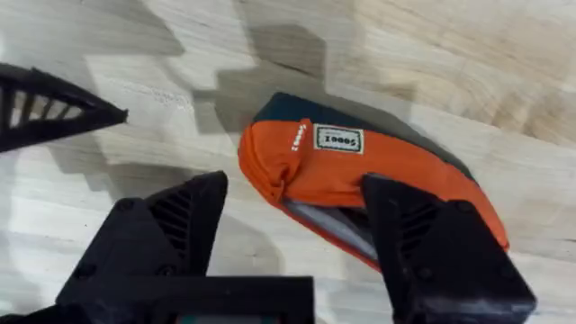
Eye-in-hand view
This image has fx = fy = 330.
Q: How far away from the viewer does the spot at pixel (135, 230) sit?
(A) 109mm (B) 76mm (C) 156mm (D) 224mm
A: (C)
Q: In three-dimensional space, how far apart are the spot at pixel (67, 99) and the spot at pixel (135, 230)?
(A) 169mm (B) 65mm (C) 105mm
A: (B)
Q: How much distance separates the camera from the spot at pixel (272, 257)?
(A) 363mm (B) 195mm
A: (A)
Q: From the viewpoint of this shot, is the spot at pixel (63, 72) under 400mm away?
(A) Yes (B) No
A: (A)
